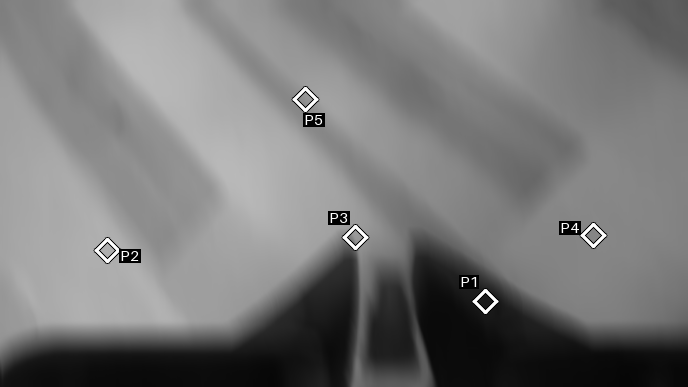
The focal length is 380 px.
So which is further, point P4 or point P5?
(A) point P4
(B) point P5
B
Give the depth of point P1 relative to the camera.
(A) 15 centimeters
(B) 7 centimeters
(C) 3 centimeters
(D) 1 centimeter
B
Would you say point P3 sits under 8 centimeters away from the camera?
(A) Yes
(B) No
B
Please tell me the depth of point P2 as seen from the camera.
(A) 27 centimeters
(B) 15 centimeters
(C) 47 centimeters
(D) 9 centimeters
B
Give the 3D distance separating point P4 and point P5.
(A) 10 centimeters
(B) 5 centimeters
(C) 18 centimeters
A
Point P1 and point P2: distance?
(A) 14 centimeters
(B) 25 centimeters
A
